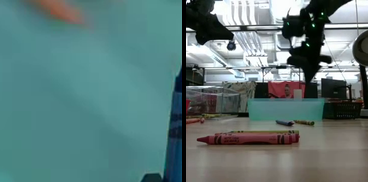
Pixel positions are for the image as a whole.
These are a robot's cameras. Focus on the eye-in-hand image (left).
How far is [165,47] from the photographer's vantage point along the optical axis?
9.30 inches

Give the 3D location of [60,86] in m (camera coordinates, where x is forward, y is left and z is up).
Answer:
(0.228, 0.016, 0.002)

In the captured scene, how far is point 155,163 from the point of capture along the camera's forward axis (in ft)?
0.742

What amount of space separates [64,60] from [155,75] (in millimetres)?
54

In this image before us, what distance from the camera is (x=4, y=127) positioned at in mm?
222

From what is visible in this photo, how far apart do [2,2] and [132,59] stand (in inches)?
3.06

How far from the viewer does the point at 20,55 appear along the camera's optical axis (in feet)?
0.748

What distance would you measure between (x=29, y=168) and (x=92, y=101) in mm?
51

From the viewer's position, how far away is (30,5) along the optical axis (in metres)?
0.232

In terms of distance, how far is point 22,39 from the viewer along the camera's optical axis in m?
0.229

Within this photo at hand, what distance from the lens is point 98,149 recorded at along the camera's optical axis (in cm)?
22.5

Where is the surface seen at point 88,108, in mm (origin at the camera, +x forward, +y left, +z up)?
(227, 1, -11)

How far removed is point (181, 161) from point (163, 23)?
0.507ft

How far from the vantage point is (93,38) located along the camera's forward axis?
23.3cm

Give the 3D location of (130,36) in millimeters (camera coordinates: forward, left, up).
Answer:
(235, -24, 32)

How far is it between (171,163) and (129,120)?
0.431ft

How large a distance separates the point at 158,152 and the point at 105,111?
3.9cm

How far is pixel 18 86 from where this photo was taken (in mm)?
226
